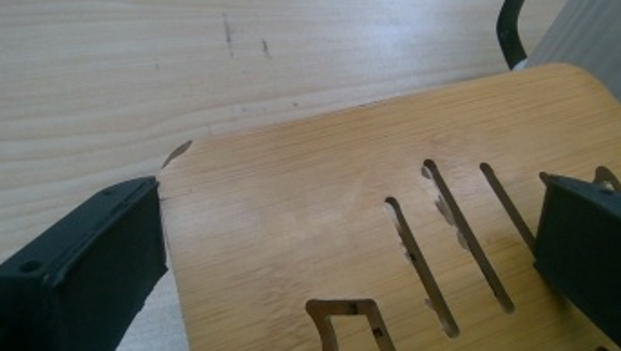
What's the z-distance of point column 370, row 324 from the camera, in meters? 0.079
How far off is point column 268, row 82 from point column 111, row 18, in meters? 0.110
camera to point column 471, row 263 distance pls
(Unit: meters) 0.086
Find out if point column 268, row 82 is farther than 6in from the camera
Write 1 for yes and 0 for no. 1
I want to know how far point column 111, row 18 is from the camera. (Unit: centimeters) 23.9
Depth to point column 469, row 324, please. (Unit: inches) 3.2
